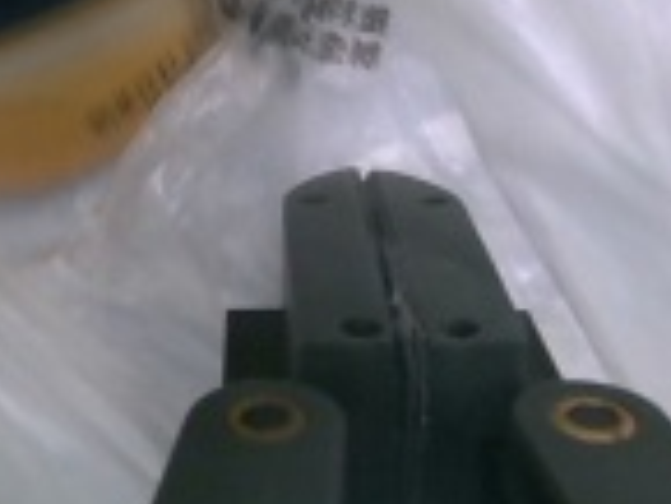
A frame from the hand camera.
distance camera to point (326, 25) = 127 mm
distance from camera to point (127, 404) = 125 mm
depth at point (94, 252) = 129 mm
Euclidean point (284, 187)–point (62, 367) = 36 mm
